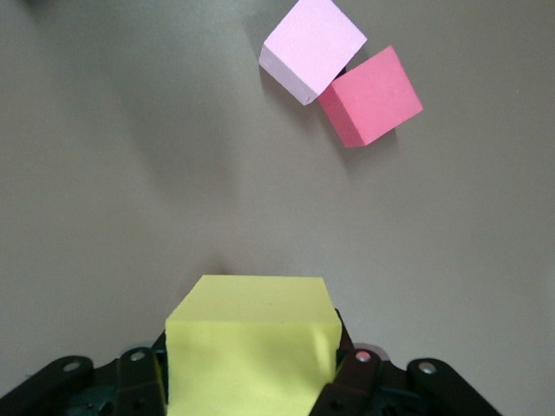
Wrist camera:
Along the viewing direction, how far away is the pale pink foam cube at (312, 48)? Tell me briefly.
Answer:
263 millimetres or so.
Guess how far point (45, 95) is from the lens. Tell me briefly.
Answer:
Roughly 303 millimetres.
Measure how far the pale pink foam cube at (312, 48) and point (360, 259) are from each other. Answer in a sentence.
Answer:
It's about 215 millimetres.
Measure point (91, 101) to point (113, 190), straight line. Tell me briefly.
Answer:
Around 83 millimetres.
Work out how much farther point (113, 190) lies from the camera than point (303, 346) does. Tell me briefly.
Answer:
By about 205 millimetres.
